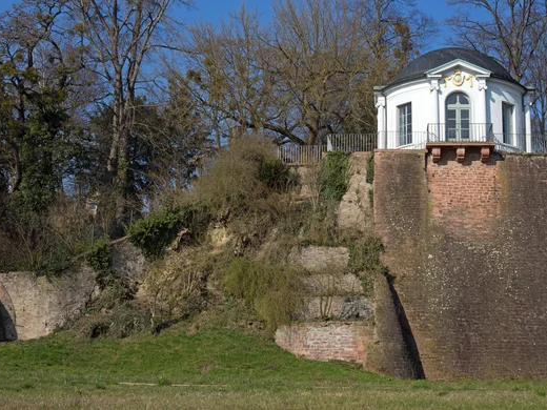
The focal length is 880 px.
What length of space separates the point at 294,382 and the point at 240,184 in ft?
33.9

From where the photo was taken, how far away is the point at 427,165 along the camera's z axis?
28400 mm

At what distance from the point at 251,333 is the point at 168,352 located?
8.10 feet

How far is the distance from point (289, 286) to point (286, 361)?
265 centimetres

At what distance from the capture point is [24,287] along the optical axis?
90.0 feet

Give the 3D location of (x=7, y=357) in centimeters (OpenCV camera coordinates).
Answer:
(-706, 407, 2363)

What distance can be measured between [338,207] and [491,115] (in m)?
6.05

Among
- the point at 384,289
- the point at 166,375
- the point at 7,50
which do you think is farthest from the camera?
the point at 7,50

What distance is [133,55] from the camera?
36.8 metres

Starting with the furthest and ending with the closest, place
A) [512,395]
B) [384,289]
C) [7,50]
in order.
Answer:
[7,50], [384,289], [512,395]

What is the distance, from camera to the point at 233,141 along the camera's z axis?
30545 mm

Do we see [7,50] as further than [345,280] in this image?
Yes

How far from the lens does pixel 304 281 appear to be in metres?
26.0

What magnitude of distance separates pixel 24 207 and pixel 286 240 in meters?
10.1

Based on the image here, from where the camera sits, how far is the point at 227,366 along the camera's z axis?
76.0ft

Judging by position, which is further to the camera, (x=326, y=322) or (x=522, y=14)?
(x=522, y=14)

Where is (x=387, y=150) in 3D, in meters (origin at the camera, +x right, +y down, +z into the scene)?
(3.73, -1.77, 28.81)

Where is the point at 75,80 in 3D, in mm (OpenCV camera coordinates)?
(-8658, -5444, 38755)

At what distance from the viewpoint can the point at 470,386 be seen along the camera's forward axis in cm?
1994

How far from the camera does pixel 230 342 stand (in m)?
24.7

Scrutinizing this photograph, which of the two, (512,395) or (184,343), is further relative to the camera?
(184,343)

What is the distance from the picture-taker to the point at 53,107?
34.0m

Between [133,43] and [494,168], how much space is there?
1628cm
